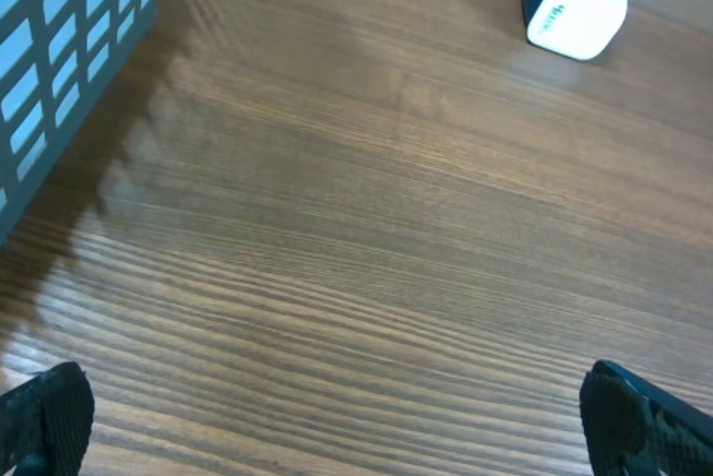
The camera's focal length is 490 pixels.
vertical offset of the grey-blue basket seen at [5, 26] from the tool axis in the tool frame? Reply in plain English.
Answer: For the arm to point straight at the grey-blue basket seen at [5, 26], its up/down shift in the gripper frame is 5.7 centimeters up.
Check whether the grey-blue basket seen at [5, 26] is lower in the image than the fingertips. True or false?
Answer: False.
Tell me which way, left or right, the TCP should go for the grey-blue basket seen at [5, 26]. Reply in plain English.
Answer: Relative to my fingers, the grey-blue basket seen at [5, 26] is on my left.
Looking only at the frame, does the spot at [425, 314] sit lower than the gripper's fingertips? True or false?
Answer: False.
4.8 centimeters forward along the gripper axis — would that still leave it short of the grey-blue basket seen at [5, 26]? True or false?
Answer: True
